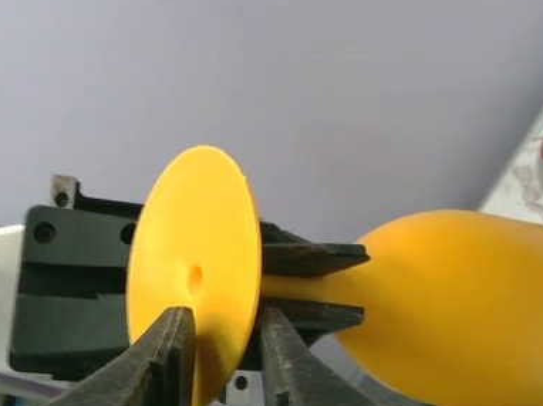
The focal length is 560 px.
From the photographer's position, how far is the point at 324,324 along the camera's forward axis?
0.510ft

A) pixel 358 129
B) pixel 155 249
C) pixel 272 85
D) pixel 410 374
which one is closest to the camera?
pixel 155 249

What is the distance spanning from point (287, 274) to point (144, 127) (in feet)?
1.455

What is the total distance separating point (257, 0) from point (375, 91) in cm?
15.8

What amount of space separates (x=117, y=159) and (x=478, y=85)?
1.314ft

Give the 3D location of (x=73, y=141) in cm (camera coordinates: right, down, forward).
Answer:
(-20.5, -6.3, 57.3)

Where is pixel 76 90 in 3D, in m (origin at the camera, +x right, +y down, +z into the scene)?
(-0.194, -0.111, 0.553)

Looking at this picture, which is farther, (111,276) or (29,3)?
(29,3)

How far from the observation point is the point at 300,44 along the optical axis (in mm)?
577

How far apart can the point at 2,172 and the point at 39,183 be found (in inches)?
1.50

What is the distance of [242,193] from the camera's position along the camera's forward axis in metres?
0.143

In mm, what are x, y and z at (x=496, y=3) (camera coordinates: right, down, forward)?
(231, -204, 598)

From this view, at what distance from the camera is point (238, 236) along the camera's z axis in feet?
0.461

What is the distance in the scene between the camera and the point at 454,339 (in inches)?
7.59

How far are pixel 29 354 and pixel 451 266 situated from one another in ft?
0.492

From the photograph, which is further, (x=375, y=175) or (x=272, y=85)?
(x=375, y=175)

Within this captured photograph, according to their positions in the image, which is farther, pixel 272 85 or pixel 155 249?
pixel 272 85

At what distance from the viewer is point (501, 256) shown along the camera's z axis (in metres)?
0.206

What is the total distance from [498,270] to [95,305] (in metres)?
0.143

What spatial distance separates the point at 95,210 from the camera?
0.223 metres

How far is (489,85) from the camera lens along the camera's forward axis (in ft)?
2.077

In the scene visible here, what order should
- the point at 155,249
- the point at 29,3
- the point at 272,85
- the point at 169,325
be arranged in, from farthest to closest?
the point at 272,85 > the point at 29,3 > the point at 155,249 > the point at 169,325

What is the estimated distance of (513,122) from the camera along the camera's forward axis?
0.657m
